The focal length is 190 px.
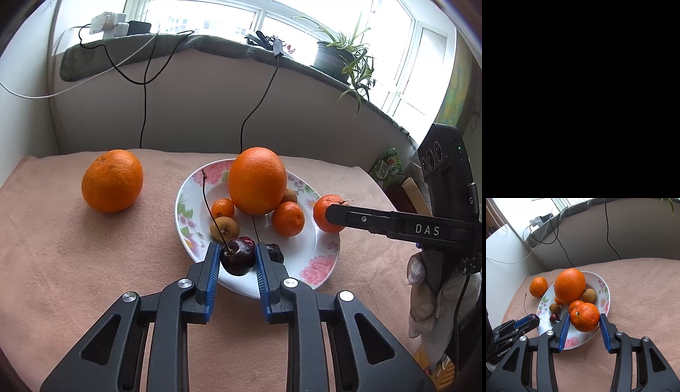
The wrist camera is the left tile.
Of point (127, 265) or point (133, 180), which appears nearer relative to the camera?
point (127, 265)

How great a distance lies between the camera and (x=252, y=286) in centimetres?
13.3

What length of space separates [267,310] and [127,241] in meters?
0.148

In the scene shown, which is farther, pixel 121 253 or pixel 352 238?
pixel 352 238

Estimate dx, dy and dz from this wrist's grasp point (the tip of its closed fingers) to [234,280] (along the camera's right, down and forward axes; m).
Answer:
(-0.002, 0.026, 0.002)

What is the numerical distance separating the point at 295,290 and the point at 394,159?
0.873 meters

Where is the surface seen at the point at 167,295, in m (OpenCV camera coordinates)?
(-0.030, 0.041, 0.068)

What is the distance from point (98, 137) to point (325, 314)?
0.485 metres

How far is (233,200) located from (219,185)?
0.107ft

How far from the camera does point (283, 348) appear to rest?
0.115 meters

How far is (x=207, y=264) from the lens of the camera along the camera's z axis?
9.5cm

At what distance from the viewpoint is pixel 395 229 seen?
0.089m

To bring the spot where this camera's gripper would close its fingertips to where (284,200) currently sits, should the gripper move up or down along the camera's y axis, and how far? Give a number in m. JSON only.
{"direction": "up", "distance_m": 0.035}

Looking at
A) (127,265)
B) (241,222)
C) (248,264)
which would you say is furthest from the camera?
(241,222)

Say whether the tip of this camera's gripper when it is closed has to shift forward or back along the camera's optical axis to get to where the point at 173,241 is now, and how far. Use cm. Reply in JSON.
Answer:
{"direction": "forward", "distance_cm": 3.9}

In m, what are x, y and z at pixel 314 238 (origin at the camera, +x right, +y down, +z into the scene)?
(0.088, 0.043, 0.193)

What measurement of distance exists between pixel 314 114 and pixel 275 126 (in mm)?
125

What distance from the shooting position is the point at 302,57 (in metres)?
0.869

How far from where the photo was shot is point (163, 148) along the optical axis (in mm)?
394

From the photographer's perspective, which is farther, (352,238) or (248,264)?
(352,238)

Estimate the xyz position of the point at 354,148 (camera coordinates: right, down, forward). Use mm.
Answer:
(437, -193, 575)

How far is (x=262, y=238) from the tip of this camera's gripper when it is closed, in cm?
6.8

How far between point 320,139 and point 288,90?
0.662ft

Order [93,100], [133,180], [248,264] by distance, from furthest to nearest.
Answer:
[93,100]
[133,180]
[248,264]

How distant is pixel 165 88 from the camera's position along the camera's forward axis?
0.994ft

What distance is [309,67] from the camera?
34.0 centimetres

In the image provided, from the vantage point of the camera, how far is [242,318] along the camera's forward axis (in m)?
0.132
